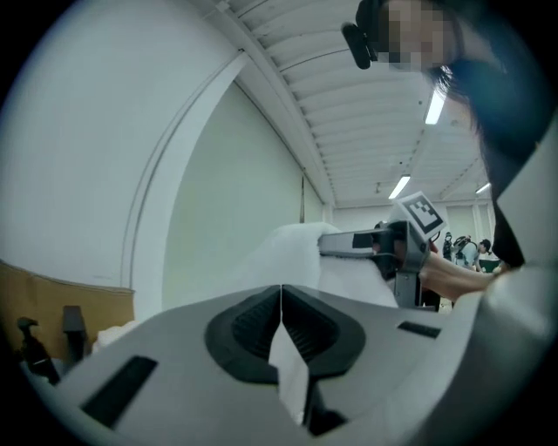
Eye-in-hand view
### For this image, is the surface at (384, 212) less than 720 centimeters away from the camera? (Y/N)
Y

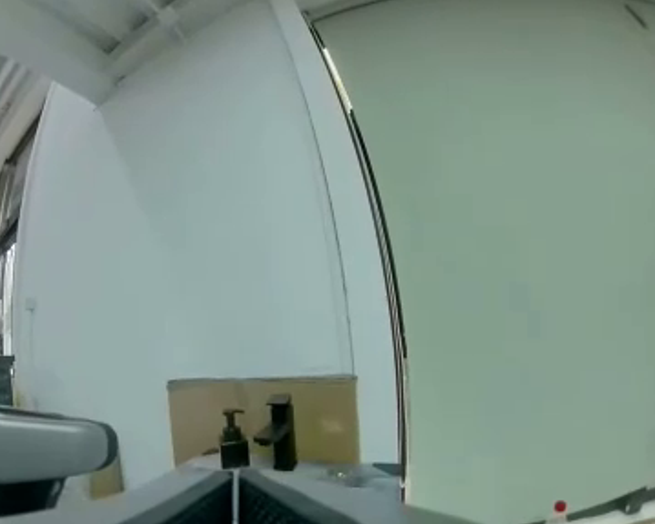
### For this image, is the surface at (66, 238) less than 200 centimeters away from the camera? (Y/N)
Y

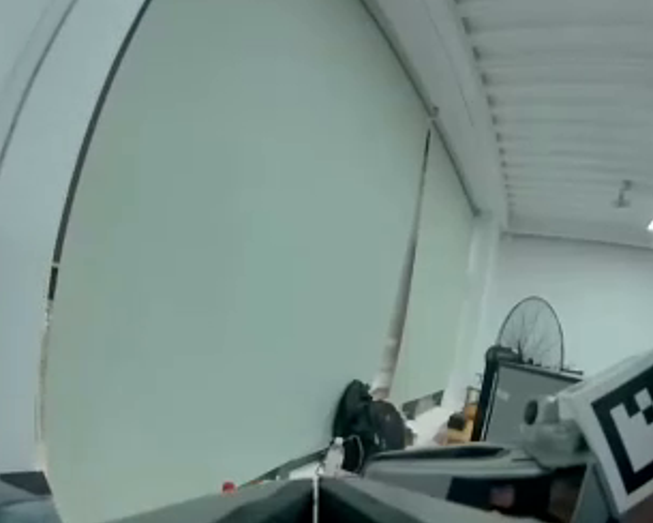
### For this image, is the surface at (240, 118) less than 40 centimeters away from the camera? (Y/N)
N

